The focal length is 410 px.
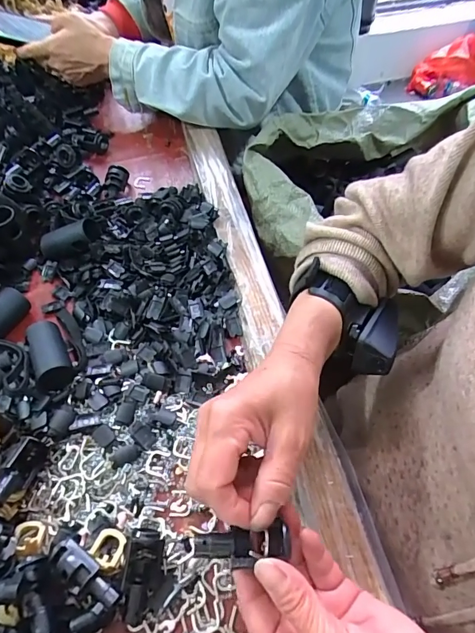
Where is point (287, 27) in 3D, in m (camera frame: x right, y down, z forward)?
(0.058, -0.335, 0.470)

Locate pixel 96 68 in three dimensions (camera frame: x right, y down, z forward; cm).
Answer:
(-20.5, -36.0, 59.0)

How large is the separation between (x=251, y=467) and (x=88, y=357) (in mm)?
205

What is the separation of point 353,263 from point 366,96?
1714mm

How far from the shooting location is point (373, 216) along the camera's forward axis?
32.3cm

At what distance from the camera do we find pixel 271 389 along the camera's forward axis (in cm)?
24.2

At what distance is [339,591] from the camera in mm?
239

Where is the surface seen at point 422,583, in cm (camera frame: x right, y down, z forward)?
(12.5, 18.0, 27.4)

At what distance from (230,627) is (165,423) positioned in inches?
5.77

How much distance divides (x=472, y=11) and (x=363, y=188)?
1943 millimetres

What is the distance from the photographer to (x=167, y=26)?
63.5 cm

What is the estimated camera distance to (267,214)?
49.9cm

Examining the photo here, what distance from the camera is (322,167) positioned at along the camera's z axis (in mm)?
725

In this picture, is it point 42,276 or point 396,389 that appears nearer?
point 396,389

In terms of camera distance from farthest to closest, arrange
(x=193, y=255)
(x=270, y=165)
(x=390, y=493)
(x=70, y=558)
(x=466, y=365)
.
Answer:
(x=270, y=165)
(x=193, y=255)
(x=390, y=493)
(x=70, y=558)
(x=466, y=365)

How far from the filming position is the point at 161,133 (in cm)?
60.5

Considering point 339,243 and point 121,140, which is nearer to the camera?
point 339,243

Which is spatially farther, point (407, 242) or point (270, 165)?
point (270, 165)

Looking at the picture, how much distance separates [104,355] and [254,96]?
378 mm

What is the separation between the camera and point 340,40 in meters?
0.612

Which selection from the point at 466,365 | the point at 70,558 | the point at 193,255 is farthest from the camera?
the point at 193,255

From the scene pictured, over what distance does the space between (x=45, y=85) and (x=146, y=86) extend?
17.7cm

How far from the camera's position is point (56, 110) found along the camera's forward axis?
613 millimetres
